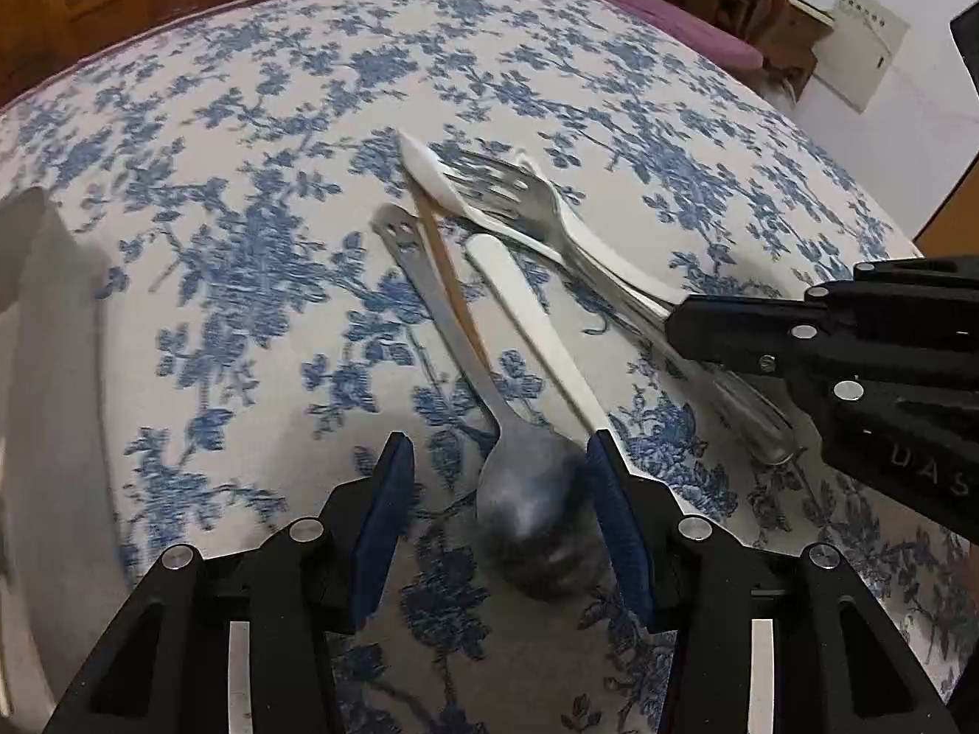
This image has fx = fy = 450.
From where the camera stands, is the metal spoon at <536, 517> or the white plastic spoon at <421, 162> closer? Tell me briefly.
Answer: The metal spoon, I think.
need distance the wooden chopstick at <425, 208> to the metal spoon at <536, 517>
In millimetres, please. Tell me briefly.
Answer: Close to 136 millimetres.
